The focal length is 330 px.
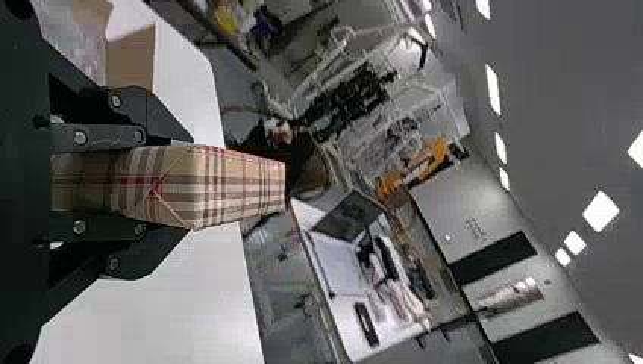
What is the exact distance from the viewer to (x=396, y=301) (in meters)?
1.553

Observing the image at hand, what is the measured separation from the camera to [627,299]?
5.094m

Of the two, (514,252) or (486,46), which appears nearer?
(486,46)

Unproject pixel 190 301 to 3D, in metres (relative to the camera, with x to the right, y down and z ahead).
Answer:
(-0.200, 0.177, 0.482)

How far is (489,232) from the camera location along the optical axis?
8787 millimetres

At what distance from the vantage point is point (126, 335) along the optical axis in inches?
15.07

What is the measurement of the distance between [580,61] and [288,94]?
3.184 meters

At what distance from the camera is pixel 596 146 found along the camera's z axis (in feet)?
11.266

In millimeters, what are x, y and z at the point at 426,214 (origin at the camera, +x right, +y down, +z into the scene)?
(2882, 982, 9473)

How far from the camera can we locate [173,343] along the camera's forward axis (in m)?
0.427

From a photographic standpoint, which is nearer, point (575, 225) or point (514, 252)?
point (575, 225)

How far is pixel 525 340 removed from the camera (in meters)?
7.916

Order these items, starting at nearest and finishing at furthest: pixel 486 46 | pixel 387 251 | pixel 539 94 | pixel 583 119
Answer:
pixel 387 251 < pixel 583 119 < pixel 539 94 < pixel 486 46

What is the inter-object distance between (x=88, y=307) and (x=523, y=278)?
9.799 meters

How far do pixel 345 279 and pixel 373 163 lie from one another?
452.1 cm

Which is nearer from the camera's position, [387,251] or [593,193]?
[387,251]

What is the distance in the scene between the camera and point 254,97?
3.448 metres

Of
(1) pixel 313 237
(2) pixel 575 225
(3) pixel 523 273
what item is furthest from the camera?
(3) pixel 523 273

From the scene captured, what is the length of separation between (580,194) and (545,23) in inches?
106.05

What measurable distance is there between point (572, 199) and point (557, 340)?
15.488 ft

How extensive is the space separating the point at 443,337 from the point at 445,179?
16.555ft

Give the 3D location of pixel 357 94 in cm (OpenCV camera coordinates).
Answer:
(29.7, -83.7, 321.4)

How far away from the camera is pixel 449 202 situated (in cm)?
925.3
